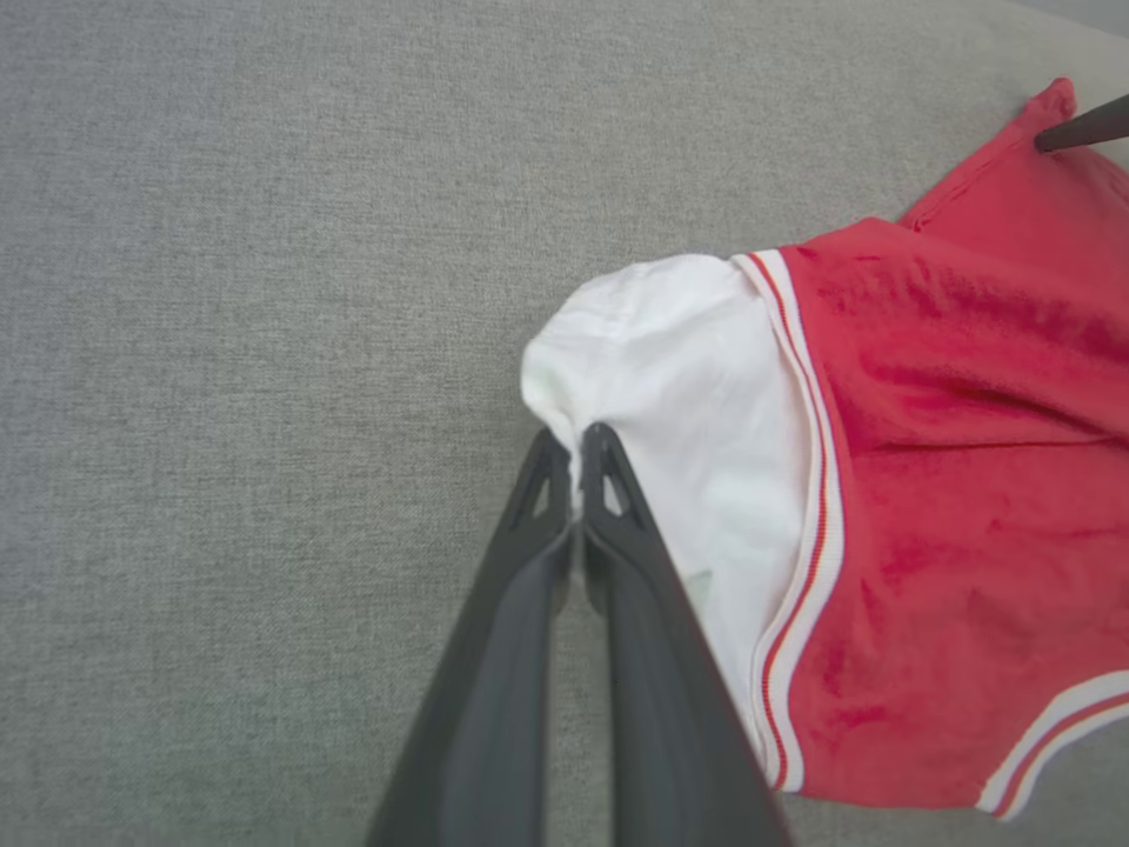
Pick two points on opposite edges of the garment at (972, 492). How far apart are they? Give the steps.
True size ≈ 20.3 cm
Opposite edges: (857, 224), (1079, 737)
Size in pixels = √((1079 − 857)² + (737 − 224)²) = 559 px
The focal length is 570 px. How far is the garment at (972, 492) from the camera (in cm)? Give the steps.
Distance = focal length × true size / size in pixels = 570 × 20.3 / 559 = 20.7 cm
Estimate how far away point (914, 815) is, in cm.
17.8
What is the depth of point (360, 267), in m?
0.180
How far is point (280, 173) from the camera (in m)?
0.185
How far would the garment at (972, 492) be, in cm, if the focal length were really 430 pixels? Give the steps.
Distance = focal length × true size / size in pixels = 430 × 20.3 / 559 = 15.6 cm
